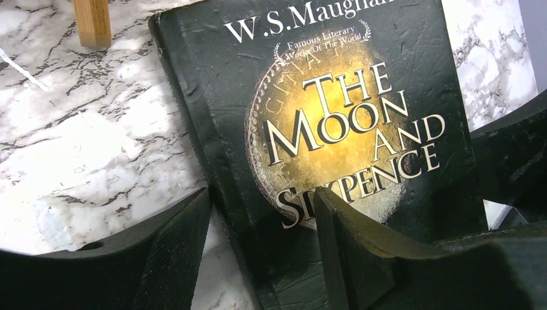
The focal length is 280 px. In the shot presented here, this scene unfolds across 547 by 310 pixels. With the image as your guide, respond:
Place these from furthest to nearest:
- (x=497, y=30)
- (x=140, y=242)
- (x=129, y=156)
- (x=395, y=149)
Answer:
(x=497, y=30)
(x=395, y=149)
(x=129, y=156)
(x=140, y=242)

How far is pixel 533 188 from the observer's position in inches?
6.80

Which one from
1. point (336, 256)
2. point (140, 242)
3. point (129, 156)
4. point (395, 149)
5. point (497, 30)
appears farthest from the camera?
point (497, 30)

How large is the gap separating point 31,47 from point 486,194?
0.259m

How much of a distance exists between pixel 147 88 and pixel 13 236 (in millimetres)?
83

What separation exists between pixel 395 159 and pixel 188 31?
0.127 m

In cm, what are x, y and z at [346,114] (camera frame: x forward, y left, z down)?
(15.0, -3.8, -2.3)

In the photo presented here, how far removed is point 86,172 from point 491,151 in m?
0.223

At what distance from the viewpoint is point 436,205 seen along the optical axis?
0.547 ft

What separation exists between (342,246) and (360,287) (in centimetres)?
1.8

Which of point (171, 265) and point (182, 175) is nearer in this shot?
point (171, 265)

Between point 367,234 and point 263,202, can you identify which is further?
point 263,202

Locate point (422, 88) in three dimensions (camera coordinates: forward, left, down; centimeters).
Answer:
(15.8, -8.3, -4.0)

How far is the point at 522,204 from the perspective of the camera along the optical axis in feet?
0.583

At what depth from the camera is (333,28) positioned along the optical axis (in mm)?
145

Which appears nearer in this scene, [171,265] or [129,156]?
[171,265]

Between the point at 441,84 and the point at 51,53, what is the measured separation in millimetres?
197

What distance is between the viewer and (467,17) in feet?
1.051

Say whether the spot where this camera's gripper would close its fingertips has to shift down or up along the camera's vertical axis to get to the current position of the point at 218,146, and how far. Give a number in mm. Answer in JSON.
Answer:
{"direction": "up", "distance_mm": 24}

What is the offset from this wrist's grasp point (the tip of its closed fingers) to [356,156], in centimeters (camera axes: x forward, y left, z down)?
(0.4, -5.1, -2.0)

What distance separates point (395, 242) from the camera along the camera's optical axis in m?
0.075

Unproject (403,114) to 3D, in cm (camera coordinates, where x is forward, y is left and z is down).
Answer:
(15.7, -7.2, -2.5)

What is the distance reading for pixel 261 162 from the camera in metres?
0.143

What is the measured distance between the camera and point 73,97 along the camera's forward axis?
12.3cm

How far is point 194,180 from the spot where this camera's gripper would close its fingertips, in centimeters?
3.7

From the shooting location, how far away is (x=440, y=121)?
0.162m

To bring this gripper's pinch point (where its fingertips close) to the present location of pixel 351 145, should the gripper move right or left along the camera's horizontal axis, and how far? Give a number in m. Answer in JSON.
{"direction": "right", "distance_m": 0.048}
